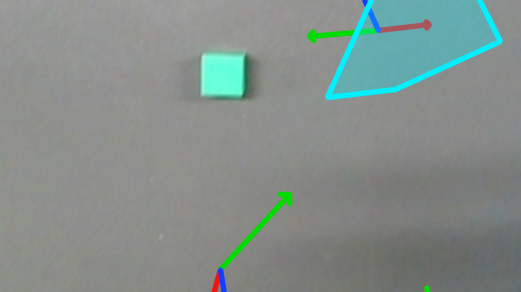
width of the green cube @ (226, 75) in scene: 4.0 cm.
